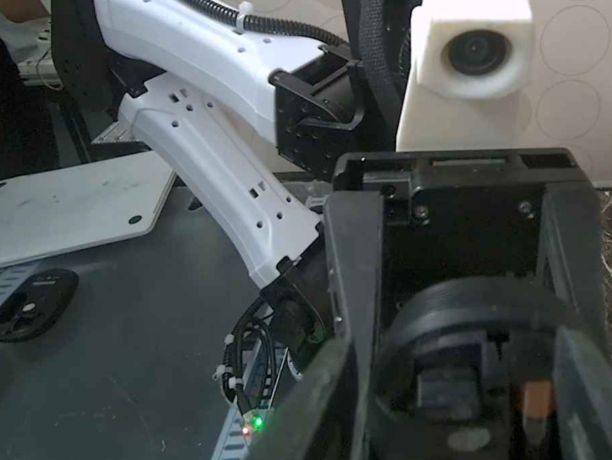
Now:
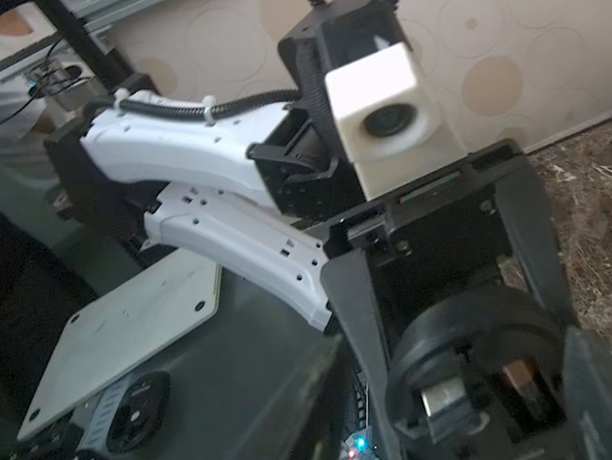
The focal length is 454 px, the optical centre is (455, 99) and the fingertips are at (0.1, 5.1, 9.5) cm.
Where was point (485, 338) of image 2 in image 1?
[527, 335]
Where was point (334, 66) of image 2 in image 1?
out of view
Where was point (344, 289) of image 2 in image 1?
[349, 226]
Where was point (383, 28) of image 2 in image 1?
out of view
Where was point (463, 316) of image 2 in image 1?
[506, 299]
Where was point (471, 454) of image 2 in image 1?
out of view
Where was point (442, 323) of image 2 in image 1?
[474, 297]
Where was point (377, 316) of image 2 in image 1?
[378, 272]
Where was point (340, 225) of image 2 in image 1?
[358, 163]
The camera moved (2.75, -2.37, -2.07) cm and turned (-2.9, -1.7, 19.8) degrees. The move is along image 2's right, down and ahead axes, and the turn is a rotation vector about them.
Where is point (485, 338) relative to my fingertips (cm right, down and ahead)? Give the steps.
In image 1: (527, 335)
Lens distortion: small
Corrected for the turn = (527, 335) rotated by (2.9, 1.7, -19.8) degrees = (610, 269)
Disparity in x = 610 - 485 = 125 px
Pixels from centre = 610 - 455 = 155 px
Depth = (focal length × move right - pixels from centre × move ahead) / disparity = (454 × 2.75 - 155 × (-2.07)) / 125 = (1248.5 - (-320.85)) / 125 = 1569.35 / 125 = 12.6 cm
Right of the camera ≈ 0.8 cm
Down from the camera ≈ 6.2 cm
From the fingertips = (right, down, depth) - fingertips = (0.8, 6.2, 12.6) - (0.1, 5.1, 9.5) = (0.7, 1.1, 3.1) cm
If I closed now, would that point be between the fingertips? no
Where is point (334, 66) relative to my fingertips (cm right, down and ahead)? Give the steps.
In image 1: out of view, so can't triangulate
Depth ≈ 15.6 cm
Right of the camera = (x - centre x) × depth / focal length = (334 - 455) × 15.6 / 454 = -4.2 cm
Down from the camera = (y - centre y) × depth / focal length = (66 - 99) × 15.6 / 454 = -1.1 cm
From the fingertips = (right, down, depth) - fingertips = (-4.2, -1.1, 15.6) - (0.1, 5.1, 9.5) = (-4.3, -6.2, 6.1) cm
If I closed now, would that point be between the fingertips? no
